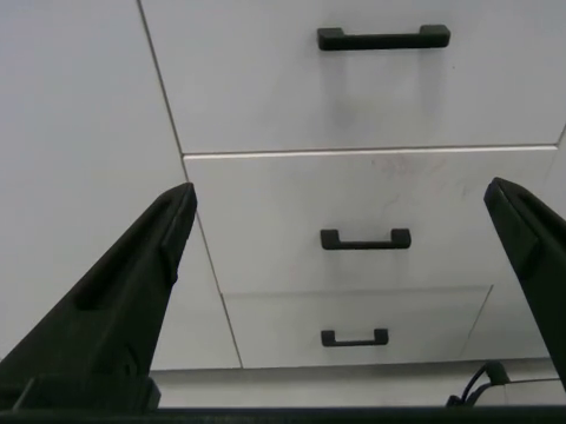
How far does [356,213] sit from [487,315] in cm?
32.0

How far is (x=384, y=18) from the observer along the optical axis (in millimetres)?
304

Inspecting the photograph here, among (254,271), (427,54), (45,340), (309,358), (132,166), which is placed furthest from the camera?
(309,358)

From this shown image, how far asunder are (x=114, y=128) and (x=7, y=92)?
0.088m

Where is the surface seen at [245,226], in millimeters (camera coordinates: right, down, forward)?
(-44, 18, 455)

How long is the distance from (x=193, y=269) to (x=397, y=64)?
34.7 cm

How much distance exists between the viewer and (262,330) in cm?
60.3

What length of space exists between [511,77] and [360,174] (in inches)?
6.53

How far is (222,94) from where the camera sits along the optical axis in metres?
0.349

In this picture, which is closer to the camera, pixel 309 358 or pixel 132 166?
pixel 132 166

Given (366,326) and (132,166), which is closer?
(132,166)

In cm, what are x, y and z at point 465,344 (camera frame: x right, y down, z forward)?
(31.6, 23.1, 63.8)

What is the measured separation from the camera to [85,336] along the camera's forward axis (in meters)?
0.075

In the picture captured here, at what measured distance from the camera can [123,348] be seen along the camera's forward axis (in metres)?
0.081

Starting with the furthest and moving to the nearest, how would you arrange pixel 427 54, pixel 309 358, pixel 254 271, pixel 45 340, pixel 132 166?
pixel 309 358, pixel 254 271, pixel 132 166, pixel 427 54, pixel 45 340

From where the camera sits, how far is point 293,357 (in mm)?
660

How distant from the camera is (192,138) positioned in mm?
380

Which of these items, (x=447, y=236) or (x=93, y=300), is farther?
(x=447, y=236)

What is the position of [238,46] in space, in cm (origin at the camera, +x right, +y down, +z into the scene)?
(-3.7, -13.6, 32.1)

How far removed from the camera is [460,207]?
1.410 ft

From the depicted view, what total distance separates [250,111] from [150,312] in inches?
11.33

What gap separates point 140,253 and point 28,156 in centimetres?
37.6

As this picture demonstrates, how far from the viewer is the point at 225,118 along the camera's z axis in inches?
14.38
